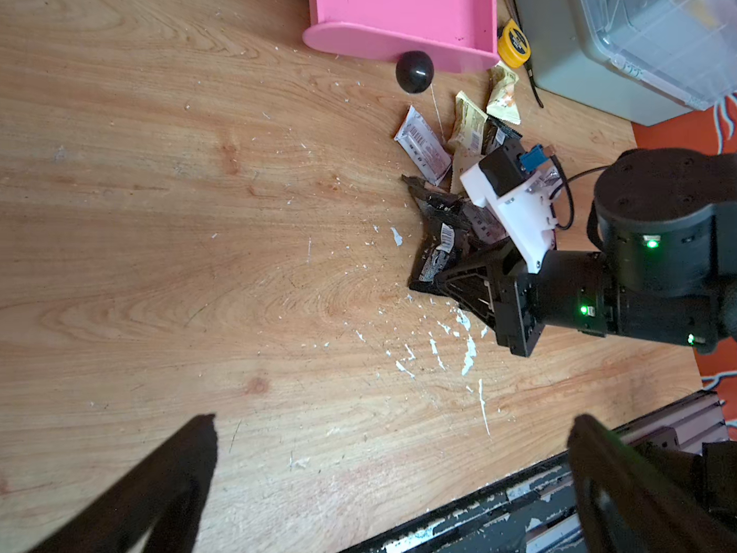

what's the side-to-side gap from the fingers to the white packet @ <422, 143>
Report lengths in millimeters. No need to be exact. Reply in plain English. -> It's 36 mm right.
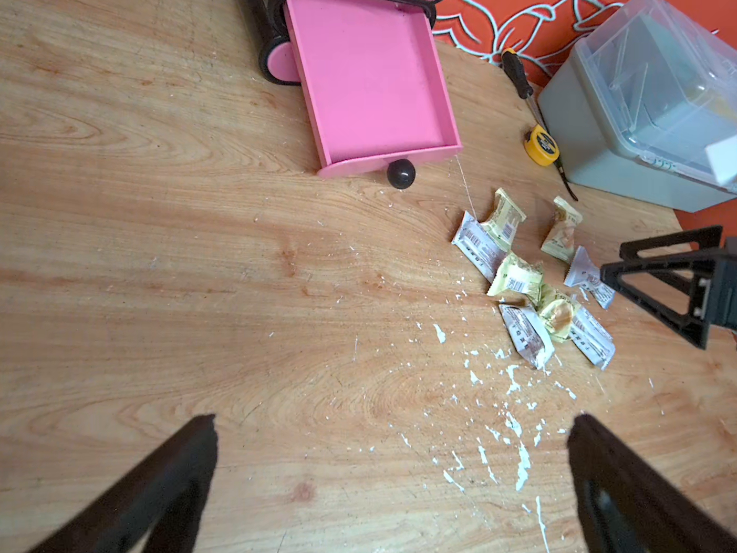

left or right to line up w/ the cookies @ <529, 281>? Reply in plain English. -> My answer: right.
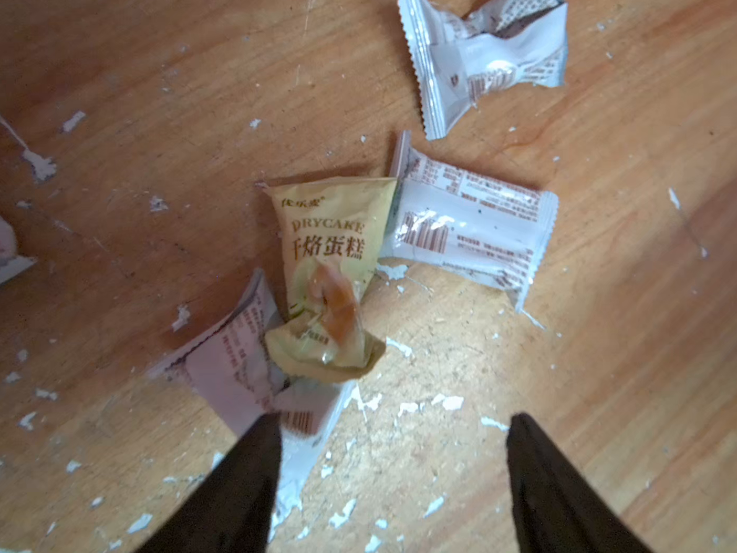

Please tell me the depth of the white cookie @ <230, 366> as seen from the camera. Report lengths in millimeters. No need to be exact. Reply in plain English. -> Close to 138 mm.
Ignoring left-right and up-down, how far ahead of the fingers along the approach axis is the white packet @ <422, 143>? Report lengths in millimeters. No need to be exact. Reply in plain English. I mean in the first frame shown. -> Approximately 316 mm.
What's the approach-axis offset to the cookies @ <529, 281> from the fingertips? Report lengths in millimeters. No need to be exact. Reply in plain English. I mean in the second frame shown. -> Approximately 275 mm.
